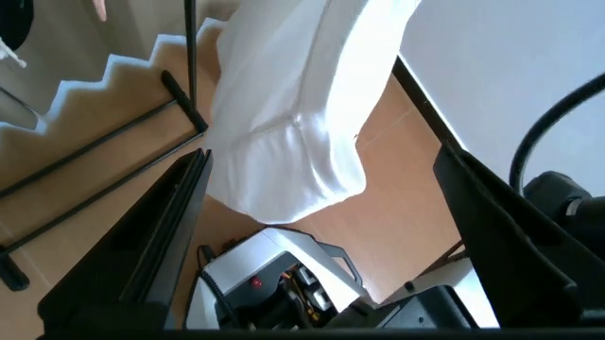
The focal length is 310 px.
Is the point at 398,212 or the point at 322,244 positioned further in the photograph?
the point at 398,212

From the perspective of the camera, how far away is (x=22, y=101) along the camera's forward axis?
90.5cm

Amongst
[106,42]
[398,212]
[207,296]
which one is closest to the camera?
[207,296]

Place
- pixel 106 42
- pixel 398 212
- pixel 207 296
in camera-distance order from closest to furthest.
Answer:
pixel 207 296
pixel 106 42
pixel 398 212

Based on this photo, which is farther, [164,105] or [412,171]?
[412,171]

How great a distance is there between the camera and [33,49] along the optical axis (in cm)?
86.4

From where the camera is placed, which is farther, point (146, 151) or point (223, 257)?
point (146, 151)

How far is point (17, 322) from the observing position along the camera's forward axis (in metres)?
0.933

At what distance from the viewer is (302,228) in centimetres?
126.0

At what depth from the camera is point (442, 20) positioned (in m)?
1.256

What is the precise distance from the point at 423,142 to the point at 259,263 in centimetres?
105.0

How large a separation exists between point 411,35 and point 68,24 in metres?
1.290

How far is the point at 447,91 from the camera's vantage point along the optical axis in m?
1.416

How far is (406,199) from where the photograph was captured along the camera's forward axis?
1441mm

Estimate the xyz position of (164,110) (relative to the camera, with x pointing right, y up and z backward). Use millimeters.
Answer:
(-519, 221, -1193)

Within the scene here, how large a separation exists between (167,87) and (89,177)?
429 millimetres

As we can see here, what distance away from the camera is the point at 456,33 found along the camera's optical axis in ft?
4.075

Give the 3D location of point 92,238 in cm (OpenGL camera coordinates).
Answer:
(-69.4, -23.5, -103.6)

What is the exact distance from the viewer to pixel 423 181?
1.493 m

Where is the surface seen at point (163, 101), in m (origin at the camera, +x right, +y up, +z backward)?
(-0.525, 0.259, -1.199)

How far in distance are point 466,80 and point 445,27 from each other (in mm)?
236

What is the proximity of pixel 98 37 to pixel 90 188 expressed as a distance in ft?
1.648

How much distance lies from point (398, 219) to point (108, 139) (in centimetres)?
121.3
